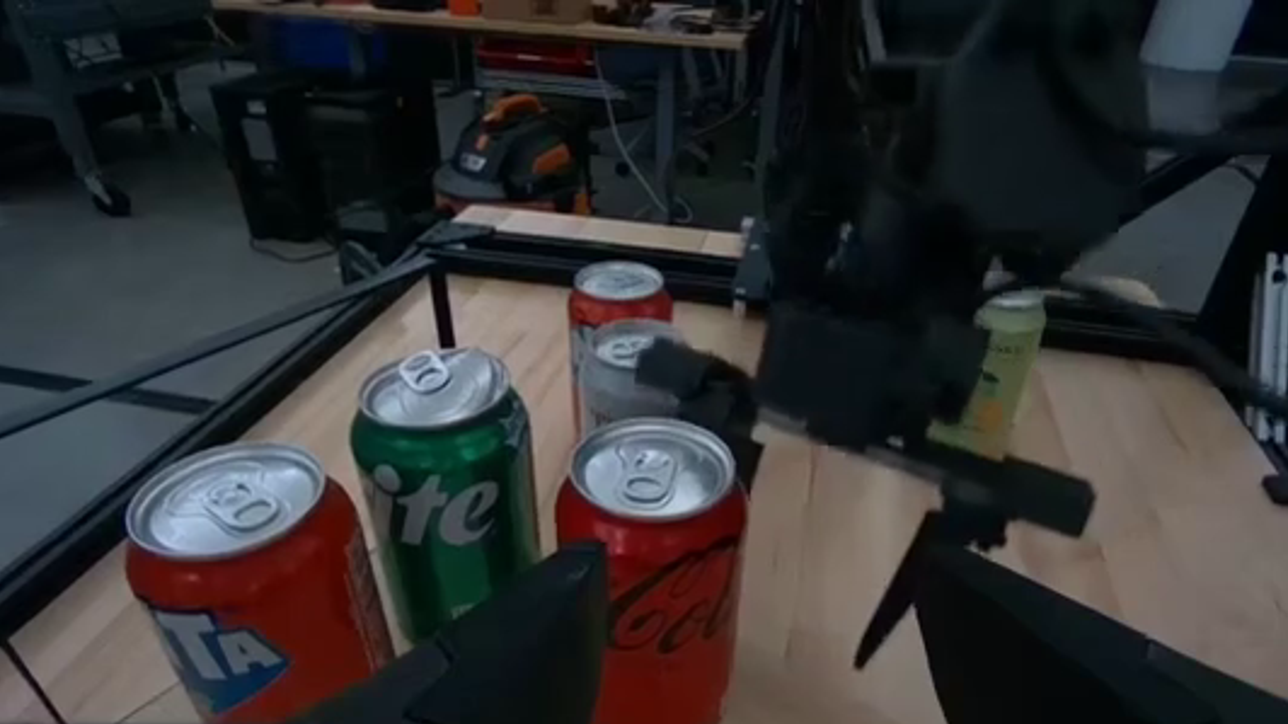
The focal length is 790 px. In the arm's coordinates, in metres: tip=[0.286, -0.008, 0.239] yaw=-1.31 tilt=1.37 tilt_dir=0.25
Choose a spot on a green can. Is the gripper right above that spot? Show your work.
Green can: pixel (441, 422)
Spot straight below the gripper: below the image
Gap right in the image ≈ -0.098 m
Gap up in the image ≈ 0.160 m
Image right, in the arm's axes = (cos(yaw), sin(yaw)) = (cos(-1.31), sin(-1.31)) = (0.258, -0.966)
Image up, in the arm's axes = (-sin(yaw), cos(yaw)) = (0.966, 0.258)
Move = gap right × image right + gap up × image up = -0.098 × (0.258, -0.966) + 0.160 × (0.966, 0.258) = (0.129, 0.136) m
Target = tip + move = (0.286, -0.008) + (0.129, 0.136) = (0.415, 0.128) m
Distance to move = √(0.129² + 0.136²) = 0.187 m
Lined up (within 0.02 m)? 0.187 ≥ 0.02, so no
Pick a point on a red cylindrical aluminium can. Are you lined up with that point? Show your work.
Red cylindrical aluminium can: pixel (652, 497)
Spot straight below the gripper: below the image
Gap right in the image ≈ -0.021 m
Gap up in the image ≈ 0.130 m
Image right, in the arm's axes = (cos(yaw), sin(yaw)) = (cos(-1.31), sin(-1.31)) = (0.258, -0.966)
Image up, in the arm's axes = (-sin(yaw), cos(yaw)) = (0.966, 0.258)
Move = gap right × image right + gap up × image up = -0.021 × (0.258, -0.966) + 0.130 × (0.966, 0.258) = (0.120, 0.054) m
Target = tip + move = (0.286, -0.008) + (0.120, 0.054) = (0.406, 0.046) m
Distance to move = √(0.120² + 0.054²) = 0.132 m
Lined up (within 0.02 m)? 0.132 ≥ 0.02, so no
